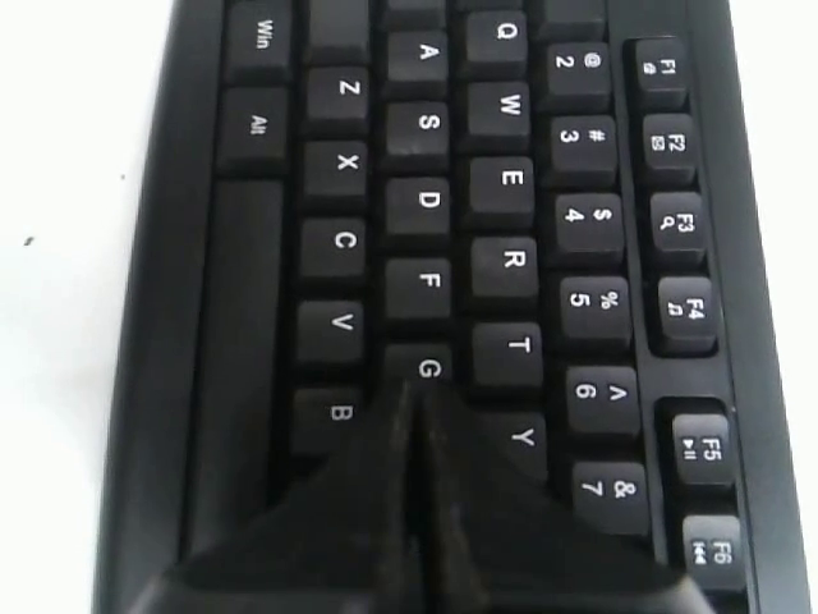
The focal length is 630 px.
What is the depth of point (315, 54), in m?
0.155
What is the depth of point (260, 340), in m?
0.138
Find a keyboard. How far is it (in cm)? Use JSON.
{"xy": [483, 197], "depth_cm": 14.3}
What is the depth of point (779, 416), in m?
0.132
